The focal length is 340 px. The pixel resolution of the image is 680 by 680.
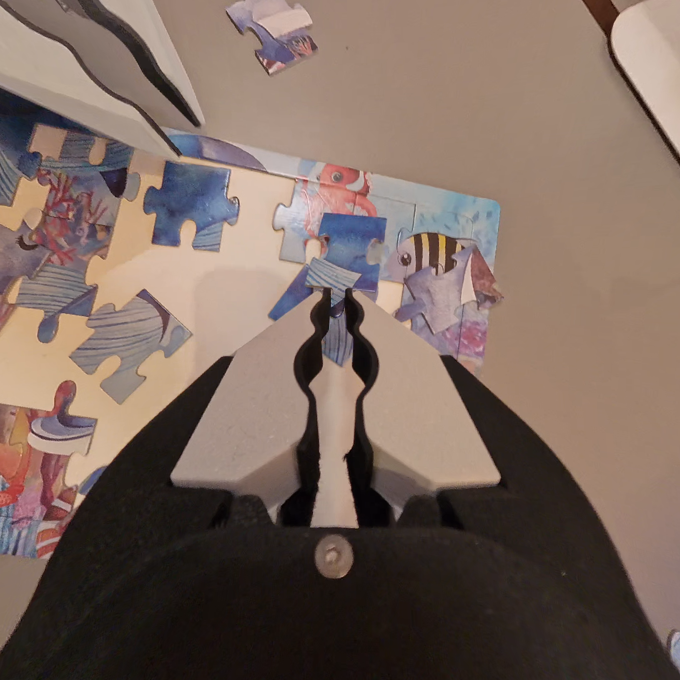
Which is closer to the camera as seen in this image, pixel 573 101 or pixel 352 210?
pixel 352 210

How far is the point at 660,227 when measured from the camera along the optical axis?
200 millimetres

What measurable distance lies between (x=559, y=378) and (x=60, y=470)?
25.3cm

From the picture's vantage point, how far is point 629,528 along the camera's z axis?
0.182 metres

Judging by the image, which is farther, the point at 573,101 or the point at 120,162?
the point at 573,101

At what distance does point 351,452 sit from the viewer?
17.0 cm

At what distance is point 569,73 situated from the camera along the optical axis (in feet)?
0.670

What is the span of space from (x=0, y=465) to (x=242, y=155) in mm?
189

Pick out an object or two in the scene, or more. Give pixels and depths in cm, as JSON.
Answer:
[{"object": "striped fish", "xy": [432, 253], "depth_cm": 18.5}]

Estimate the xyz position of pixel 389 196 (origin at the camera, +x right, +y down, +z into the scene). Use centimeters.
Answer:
(2.8, -8.1, 18.5)

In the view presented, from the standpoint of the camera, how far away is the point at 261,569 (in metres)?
0.049

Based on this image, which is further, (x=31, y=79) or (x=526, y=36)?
(x=526, y=36)

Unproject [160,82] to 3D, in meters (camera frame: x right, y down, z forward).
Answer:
(-0.074, -0.107, 0.133)

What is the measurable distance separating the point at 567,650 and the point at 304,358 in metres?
0.073

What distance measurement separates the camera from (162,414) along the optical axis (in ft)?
0.252

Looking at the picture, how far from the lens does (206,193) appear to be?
174mm

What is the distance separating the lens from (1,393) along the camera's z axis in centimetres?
15.7

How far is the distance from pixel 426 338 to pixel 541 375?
2.63 inches
